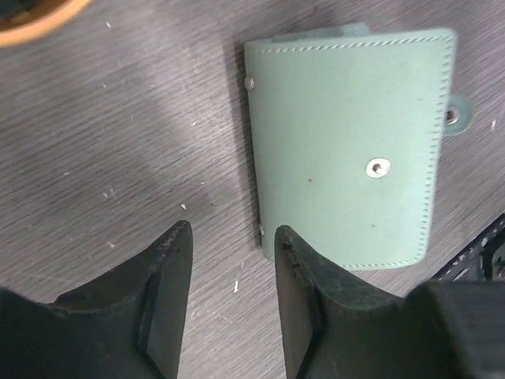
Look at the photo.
Can the hand, opened 110 millimeters, get around the sage-green card holder?
Options: No | Yes
Answer: Yes
what length is the sage-green card holder
Options: 220 millimeters | 116 millimeters
Answer: 116 millimeters
the depth at the sage-green card holder?
Options: 142 millimeters | 70 millimeters | 287 millimeters
Answer: 142 millimeters
